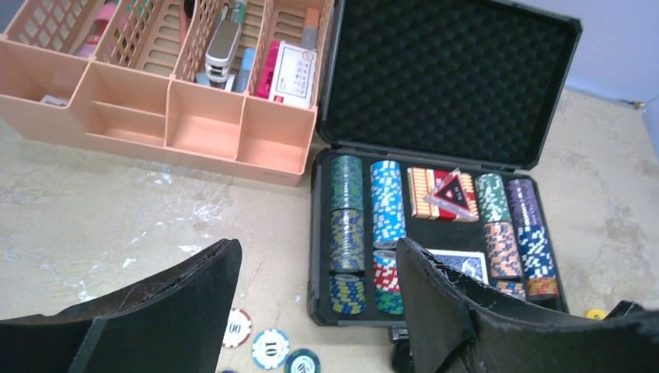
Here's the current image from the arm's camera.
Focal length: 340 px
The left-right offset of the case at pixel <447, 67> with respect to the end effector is 15.7 cm right.
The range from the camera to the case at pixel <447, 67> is 44.0 cm.
